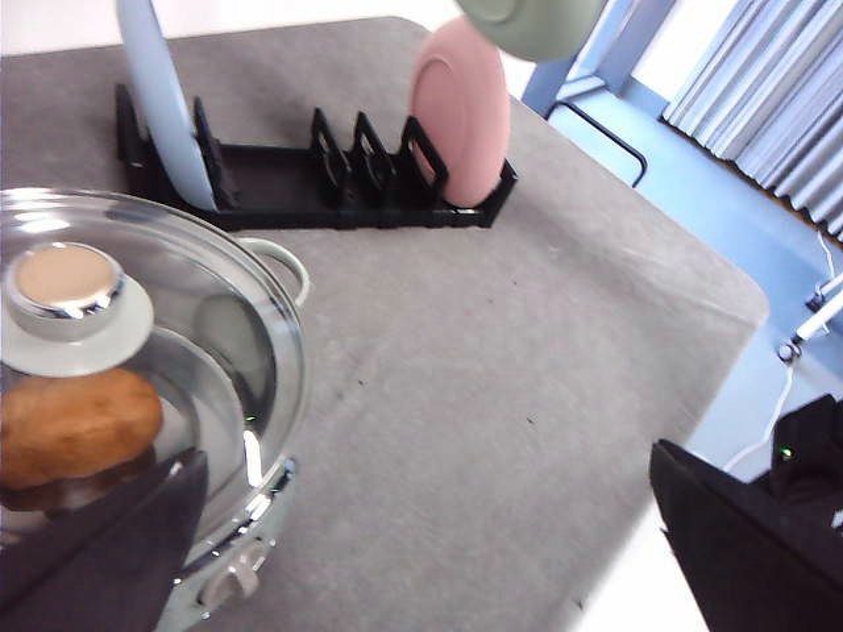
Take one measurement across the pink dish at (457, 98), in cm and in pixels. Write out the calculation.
Actual size: about 18.2 cm
Edge pixels: (442, 26), (480, 201)
Size in pixels = sqrt((480 - 442)^2 + (201 - 26)^2) = 179 px
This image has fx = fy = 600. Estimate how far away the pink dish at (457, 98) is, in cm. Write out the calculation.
Distance = focal length * actual size / size in pixels = 600 * 18.2 / 179 = 61.0 cm
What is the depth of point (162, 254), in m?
0.39
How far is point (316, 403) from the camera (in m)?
0.50
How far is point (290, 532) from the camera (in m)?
0.42
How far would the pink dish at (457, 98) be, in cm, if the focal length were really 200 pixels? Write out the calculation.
Distance = focal length * actual size / size in pixels = 200 * 18.2 / 179 = 20.3 cm
